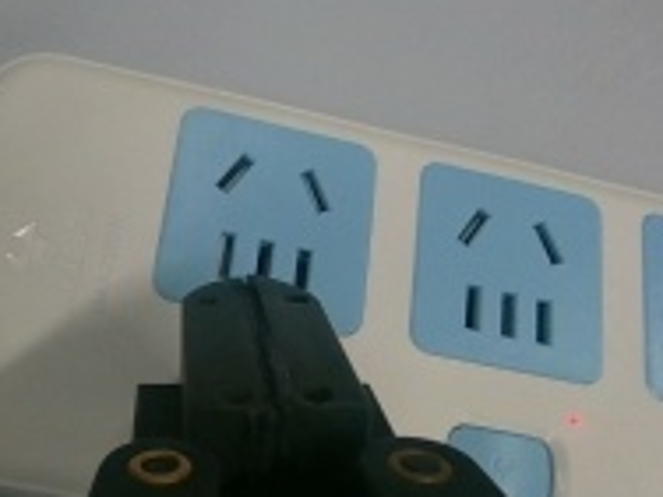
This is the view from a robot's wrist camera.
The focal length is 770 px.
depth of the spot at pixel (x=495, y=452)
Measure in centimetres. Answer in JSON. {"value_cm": 12.6}
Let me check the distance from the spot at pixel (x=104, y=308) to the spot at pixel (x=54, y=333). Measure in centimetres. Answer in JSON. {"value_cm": 0.8}
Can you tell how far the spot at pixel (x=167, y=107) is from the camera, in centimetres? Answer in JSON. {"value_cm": 12.6}
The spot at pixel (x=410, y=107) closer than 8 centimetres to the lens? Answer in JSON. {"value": false}
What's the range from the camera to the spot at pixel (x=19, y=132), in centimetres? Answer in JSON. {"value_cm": 11.6}
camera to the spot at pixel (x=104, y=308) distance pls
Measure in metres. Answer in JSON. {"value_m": 0.112}
